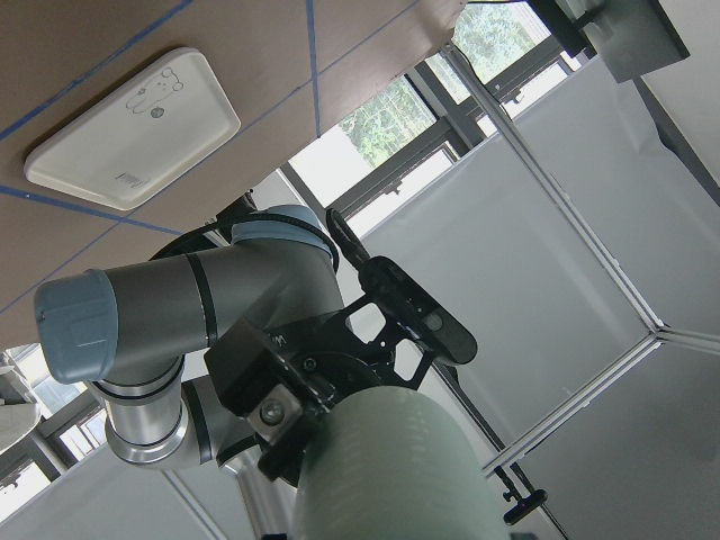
Camera-to-point at (x=640, y=209) range? No need to be exact.
around 2708 mm
Camera-wise, the point at (x=154, y=395) or the point at (x=478, y=497), which is closer?
the point at (x=478, y=497)
Of the point at (x=44, y=334) and the point at (x=132, y=168), which is a longer way from the camera?
the point at (x=132, y=168)
